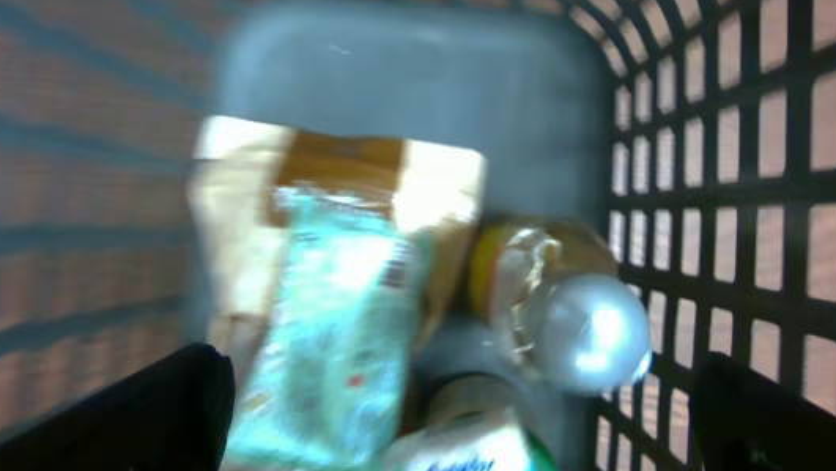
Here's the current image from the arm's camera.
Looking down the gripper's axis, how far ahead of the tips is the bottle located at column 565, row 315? 0.034 meters
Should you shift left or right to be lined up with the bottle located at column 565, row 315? Right
